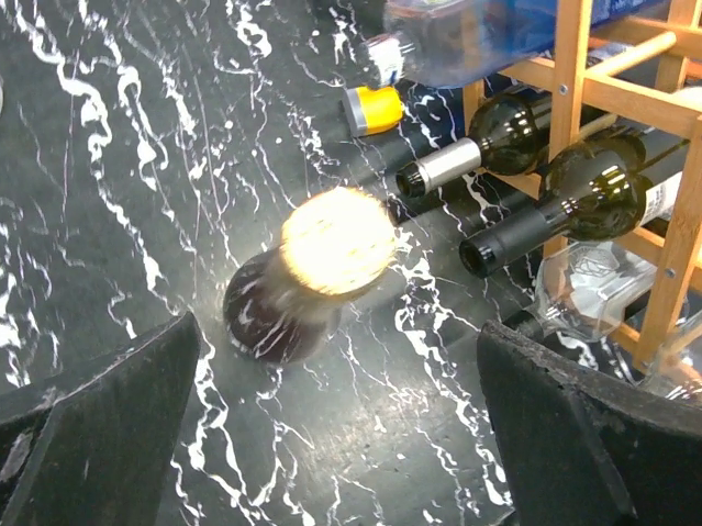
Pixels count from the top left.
[request] Which of the amber wine bottle at [611, 181] or the cap at [371, 107] would a right-to-left scan of the image pass over first?
[reply] The amber wine bottle
[request] From the camera's angle, does the blue-labelled bottle at [452, 41] head right if it's pushed away from the amber wine bottle at [611, 181]?
[reply] No
